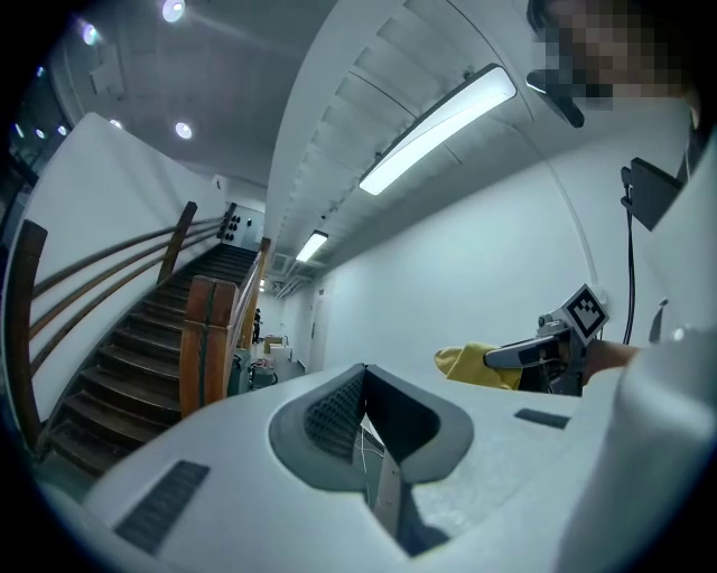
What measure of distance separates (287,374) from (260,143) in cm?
429.0

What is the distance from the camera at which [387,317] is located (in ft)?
5.376

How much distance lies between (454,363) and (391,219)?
1923mm

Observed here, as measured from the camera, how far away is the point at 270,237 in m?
2.419

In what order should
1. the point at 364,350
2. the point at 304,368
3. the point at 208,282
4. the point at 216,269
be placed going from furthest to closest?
the point at 304,368
the point at 216,269
the point at 364,350
the point at 208,282

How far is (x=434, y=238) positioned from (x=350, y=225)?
1357 mm

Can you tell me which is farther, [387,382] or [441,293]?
[441,293]

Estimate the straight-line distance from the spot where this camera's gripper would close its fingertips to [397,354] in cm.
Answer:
145.8

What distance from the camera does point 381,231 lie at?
2041 millimetres

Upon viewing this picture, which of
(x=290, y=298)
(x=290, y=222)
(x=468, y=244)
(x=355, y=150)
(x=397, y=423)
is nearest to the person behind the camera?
(x=397, y=423)

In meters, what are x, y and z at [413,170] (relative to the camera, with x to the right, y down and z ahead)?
(0.489, -1.058, 1.343)

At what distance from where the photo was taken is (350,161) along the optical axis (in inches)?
52.08

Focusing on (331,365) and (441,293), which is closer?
(441,293)

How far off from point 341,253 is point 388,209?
1243 millimetres

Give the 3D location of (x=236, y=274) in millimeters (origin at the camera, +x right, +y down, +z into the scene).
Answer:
(-2438, -202, 2882)

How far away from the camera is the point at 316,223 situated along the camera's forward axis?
7.704 feet

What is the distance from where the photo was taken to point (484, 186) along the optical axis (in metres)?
0.991

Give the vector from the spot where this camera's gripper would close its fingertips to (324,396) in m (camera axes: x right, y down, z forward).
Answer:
(-0.024, -0.004, -0.044)

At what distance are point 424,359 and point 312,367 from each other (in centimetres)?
259.8

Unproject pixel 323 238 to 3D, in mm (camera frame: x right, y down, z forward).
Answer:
(-483, -593, 2093)

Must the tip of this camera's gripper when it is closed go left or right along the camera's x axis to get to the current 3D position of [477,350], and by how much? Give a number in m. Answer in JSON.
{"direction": "right", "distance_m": 0.162}

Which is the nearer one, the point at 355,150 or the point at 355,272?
the point at 355,150

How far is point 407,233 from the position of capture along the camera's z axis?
163.8 centimetres

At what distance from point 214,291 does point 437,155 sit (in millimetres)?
1726

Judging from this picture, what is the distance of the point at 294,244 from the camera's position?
10.014ft

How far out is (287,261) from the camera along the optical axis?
3.455 m

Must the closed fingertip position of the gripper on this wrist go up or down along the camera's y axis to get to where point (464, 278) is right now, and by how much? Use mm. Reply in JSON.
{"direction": "up", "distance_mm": 101}
